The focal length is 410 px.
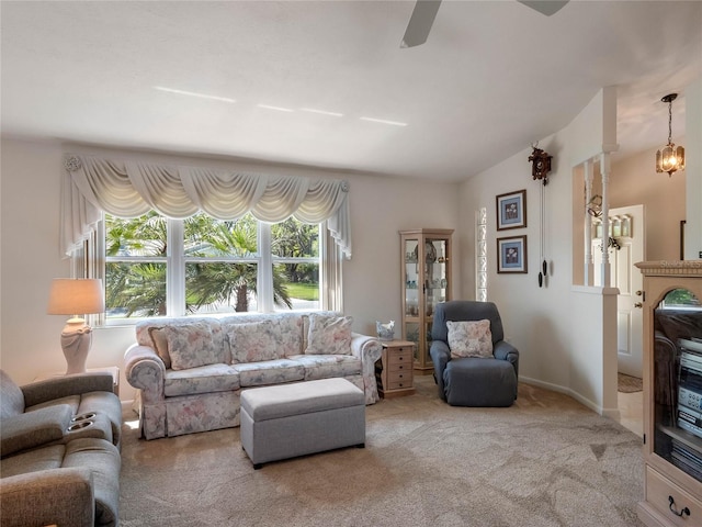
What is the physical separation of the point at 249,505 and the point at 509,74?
11.3ft

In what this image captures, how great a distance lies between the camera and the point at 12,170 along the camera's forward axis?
371 cm

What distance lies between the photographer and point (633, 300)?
4.92 m

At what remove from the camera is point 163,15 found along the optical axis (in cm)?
234

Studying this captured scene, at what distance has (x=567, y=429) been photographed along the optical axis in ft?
10.9

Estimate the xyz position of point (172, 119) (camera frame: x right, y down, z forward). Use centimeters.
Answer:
(-151, -122, 351)

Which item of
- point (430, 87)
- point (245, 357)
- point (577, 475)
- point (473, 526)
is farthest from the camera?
point (245, 357)

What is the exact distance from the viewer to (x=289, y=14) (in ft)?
7.88

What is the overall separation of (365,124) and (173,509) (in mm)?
3303

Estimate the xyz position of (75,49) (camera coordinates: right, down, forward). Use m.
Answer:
(-1.72, -1.33, 2.59)

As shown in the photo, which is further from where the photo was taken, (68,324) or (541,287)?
(541,287)

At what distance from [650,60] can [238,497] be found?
4161 mm

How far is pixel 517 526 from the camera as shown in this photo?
2102 millimetres

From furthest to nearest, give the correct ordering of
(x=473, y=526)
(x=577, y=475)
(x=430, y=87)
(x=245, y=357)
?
(x=245, y=357), (x=430, y=87), (x=577, y=475), (x=473, y=526)

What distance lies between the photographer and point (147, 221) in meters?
4.24

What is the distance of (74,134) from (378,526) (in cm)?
390

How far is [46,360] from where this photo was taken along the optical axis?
12.5 feet

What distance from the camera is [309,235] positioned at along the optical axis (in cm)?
502

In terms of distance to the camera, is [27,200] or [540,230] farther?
[540,230]

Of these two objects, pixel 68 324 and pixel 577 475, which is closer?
pixel 577 475

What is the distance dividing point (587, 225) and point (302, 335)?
3.04m

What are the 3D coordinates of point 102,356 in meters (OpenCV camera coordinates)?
(-2.37, 0.88, 3.96)

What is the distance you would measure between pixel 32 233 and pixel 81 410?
2082mm
